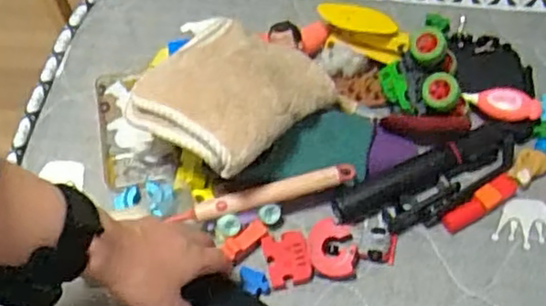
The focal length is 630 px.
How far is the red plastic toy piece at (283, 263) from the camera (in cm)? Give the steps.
Endpoints: (284, 231), (297, 285)
Real size ≈ 5.1 cm
Apparent size = √((297 − 284)² + (285 − 231)²) = 56 px
Distance = focal length × real size ÷ apparent size = 630 × 5.1 ÷ 56 = 57.4 cm
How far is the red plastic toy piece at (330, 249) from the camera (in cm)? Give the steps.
Endpoints: (331, 217), (331, 279)
Real size ≈ 5.8 cm
Apparent size = 279 − 217 = 62 px
Distance = focal length × real size ÷ apparent size = 630 × 5.8 ÷ 62 = 58.9 cm
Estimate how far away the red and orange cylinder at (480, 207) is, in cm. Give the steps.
Endpoints: (445, 229), (515, 179)
Real size ≈ 8.4 cm
Apparent size = √((515 − 445)² + (229 − 179)²) = 86 px
Distance = focal length × real size ÷ apparent size = 630 × 8.4 ÷ 86 = 61.5 cm
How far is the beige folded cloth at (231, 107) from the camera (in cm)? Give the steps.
Endpoints: (182, 25), (323, 109)
Real size ≈ 15.1 cm
Apparent size = √((323 − 182)² + (109 − 25)²) = 164 px
Distance = focal length × real size ÷ apparent size = 630 × 15.1 ÷ 164 = 58.0 cm
